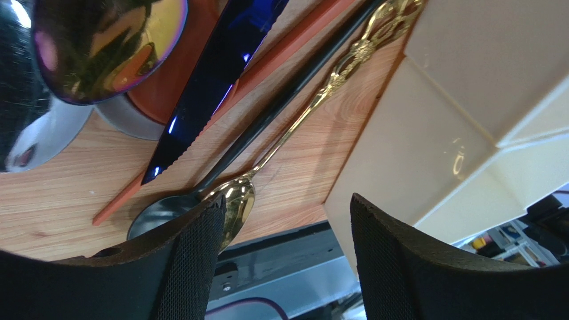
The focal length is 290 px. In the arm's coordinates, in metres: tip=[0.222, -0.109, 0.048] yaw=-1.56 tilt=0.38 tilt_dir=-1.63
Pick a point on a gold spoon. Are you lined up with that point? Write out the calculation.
Gold spoon: pixel (392, 19)
Where the gripper would land: (260, 141)
Offset right in the image ≈ 0.070 m
Offset up in the image ≈ 0.064 m
Image right, in the arm's axes = (cos(yaw), sin(yaw)) = (cos(-1.56), sin(-1.56)) = (0.011, -1.000)
Image up, in the arm's axes = (-sin(yaw), cos(yaw)) = (1.000, 0.011)
Move = offset right × image right + offset up × image up = 0.070 × (0.011, -1.000) + 0.064 × (1.000, 0.011) = (0.065, -0.069) m
New position = tip + move = (0.222, -0.109) + (0.065, -0.069) = (0.287, -0.178) m
Distance to move = √(0.065² + (-0.069)²) = 0.095 m
Lined up (within 0.02 m)? 0.095 ≥ 0.02, so no
